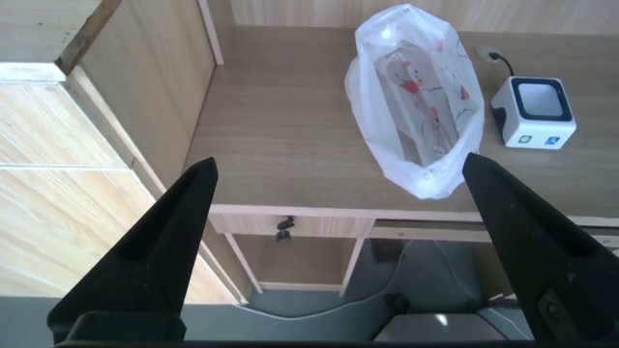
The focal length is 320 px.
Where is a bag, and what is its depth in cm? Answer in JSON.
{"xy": [413, 92], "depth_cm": 60.0}
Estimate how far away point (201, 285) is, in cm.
83.4
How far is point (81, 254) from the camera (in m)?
0.660
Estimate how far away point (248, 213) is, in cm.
50.2
